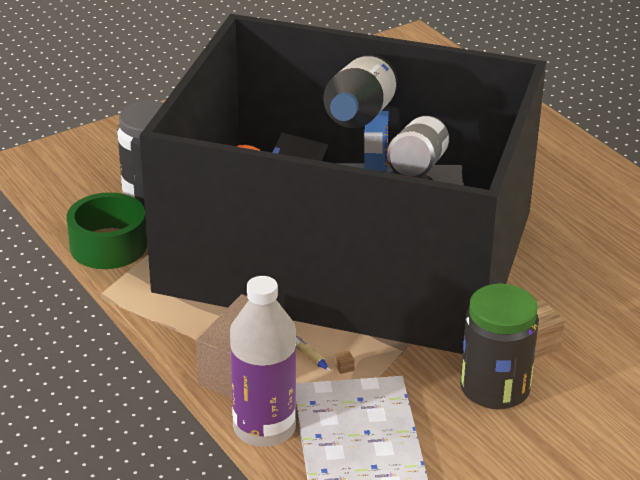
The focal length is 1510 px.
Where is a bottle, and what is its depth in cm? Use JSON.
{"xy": [360, 91], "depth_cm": 170.2}
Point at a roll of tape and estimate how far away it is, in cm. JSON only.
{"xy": [107, 243], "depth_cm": 180.7}
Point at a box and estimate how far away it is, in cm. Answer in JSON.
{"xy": [376, 143], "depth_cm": 180.0}
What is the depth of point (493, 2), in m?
4.142
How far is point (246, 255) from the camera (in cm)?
171.5
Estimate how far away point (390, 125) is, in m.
1.907
